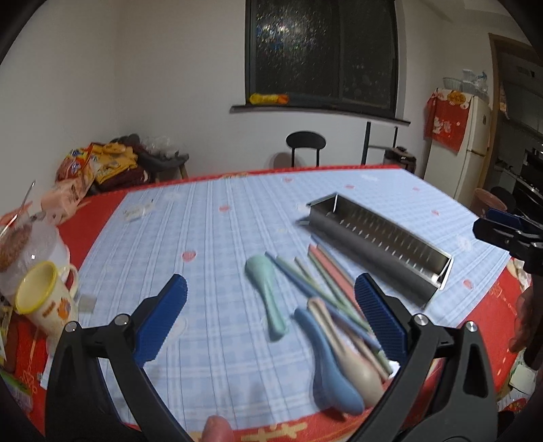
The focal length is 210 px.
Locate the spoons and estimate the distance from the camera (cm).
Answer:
(331, 361), 17.3 cm

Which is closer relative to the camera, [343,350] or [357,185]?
[343,350]

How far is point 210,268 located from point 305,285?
0.145 metres

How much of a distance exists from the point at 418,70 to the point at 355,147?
1.137 metres

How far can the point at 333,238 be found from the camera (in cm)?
37.0

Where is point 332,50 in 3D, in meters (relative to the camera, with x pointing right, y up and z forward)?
(0.474, 1.295, 1.175)

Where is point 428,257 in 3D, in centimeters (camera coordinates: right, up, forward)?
(27.4, -6.9, 28.4)

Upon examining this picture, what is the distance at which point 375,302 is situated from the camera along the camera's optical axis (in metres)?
0.081

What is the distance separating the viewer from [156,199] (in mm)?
504

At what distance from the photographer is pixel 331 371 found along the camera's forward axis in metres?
0.161

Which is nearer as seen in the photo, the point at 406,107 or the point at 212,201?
the point at 212,201

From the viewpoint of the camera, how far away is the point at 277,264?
12.37 inches

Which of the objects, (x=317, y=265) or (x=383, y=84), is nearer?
(x=317, y=265)

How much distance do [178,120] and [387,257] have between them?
4.273 ft

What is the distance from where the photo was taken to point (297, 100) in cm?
134.0

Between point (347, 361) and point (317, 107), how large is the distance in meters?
1.472

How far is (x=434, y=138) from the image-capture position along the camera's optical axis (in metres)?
1.447

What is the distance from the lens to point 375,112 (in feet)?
4.912
